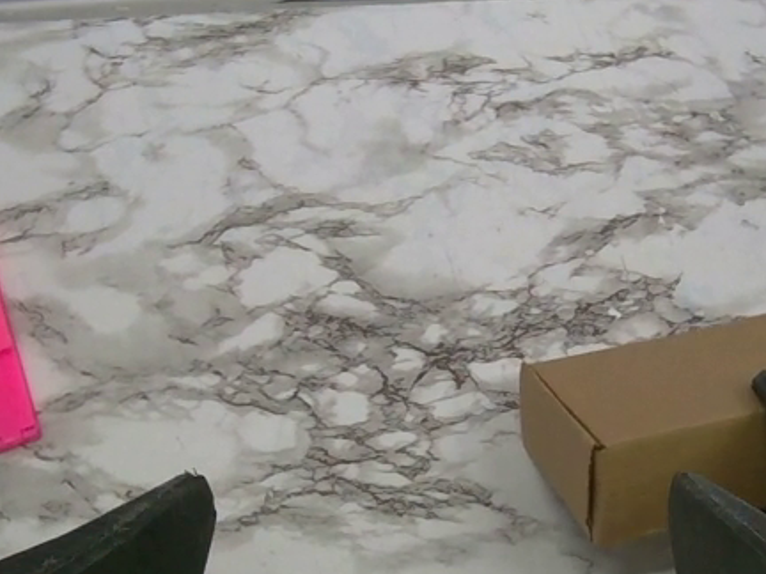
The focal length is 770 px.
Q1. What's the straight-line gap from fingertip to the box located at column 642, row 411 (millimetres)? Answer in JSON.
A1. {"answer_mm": 212}

